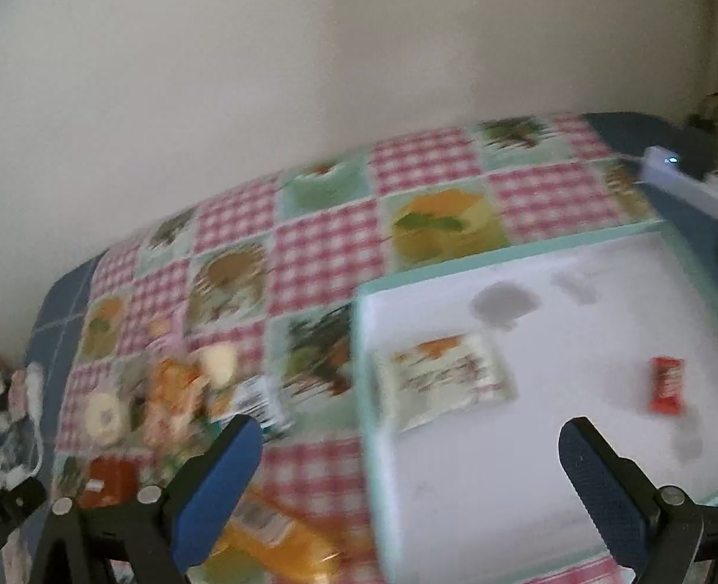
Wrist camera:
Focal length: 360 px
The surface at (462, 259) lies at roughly 27.0 centimetres from the camera.
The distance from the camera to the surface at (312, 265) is 35.6 centimetres.
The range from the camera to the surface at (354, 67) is 37.9 centimetres.
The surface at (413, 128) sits 44.0 centimetres from the camera.
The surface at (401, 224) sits 35.1 centimetres from the camera.
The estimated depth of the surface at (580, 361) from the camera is 21.9 centimetres.
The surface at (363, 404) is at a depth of 22.8 centimetres.
